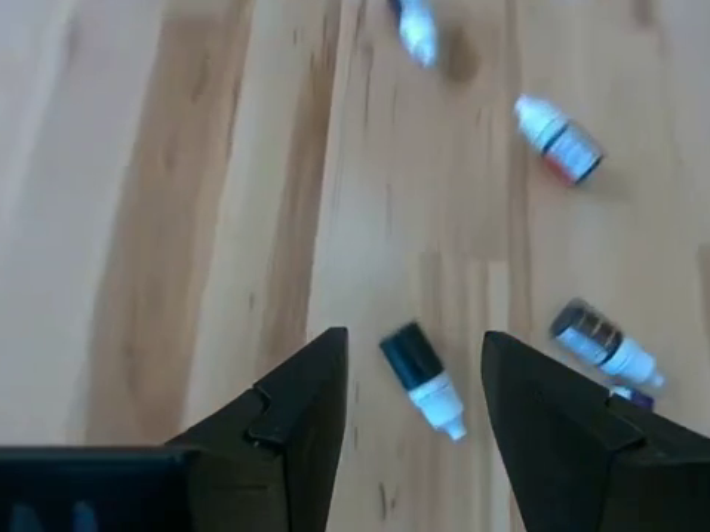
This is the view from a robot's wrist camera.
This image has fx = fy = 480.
(1) I'd like to know the width of the dark food coloring bottle at <583, 331>.
Solution: About 1.7 cm
(2) how long the dark food coloring bottle at <583, 331> in real life
Solution: About 5.1 cm
(3) Give me the depth of the white cap at <455, 429>.
Solution: About 19.5 cm
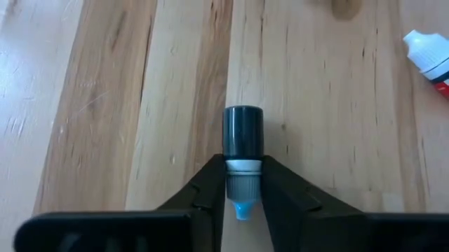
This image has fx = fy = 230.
(4) I'd like to know the width of the bottle at <242, 143>.
Solution: About 1.5 cm
(5) how long the bottle at <242, 143> in real life
Solution: About 5.0 cm
(6) Give me the depth of the bottle at <242, 143>.
Solution: About 9.8 cm
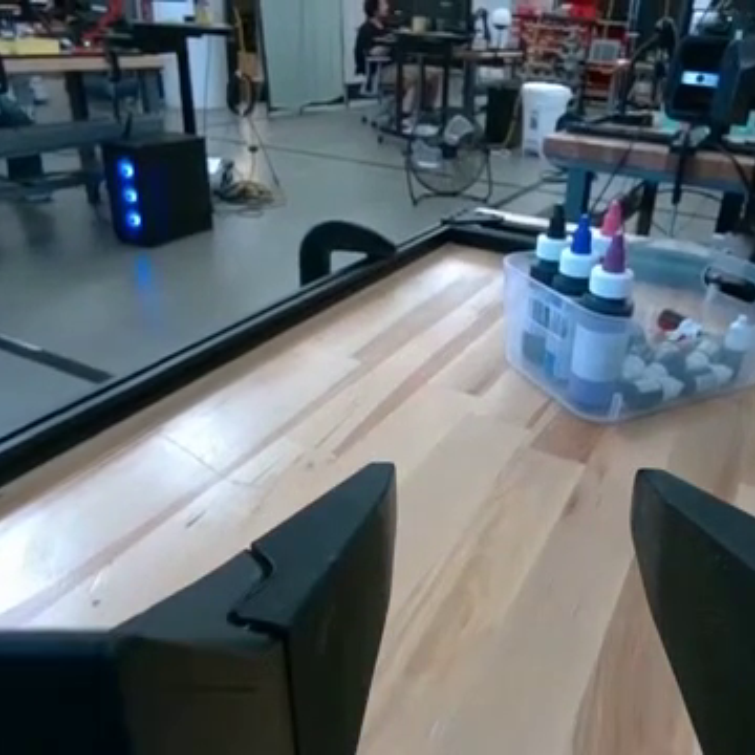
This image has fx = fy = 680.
(7) Give me the depth of the bottle at <609, 300>.
Solution: About 44.5 cm
